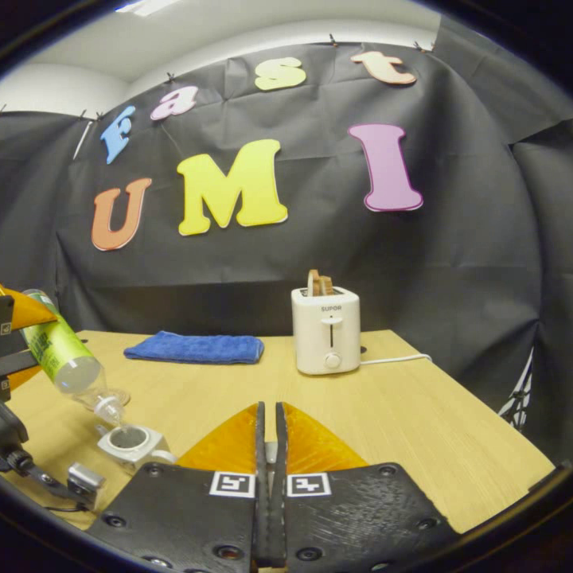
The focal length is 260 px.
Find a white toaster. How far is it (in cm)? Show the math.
Location: (326, 315)
Endpoints: (293, 331), (359, 328)
Size in pixels = √((359 - 293)² + (331 - 328)²) = 66 px
Real size ≈ 12.8 cm
Depth = focal length · real size / size in pixels = 260 · 12.8 / 66 = 50.4 cm
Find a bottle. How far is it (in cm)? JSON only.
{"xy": [51, 348], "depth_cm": 19.2}
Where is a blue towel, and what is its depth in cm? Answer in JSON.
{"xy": [167, 347], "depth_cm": 66.8}
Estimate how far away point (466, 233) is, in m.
0.541
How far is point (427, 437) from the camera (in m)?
0.248
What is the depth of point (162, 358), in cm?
61.3
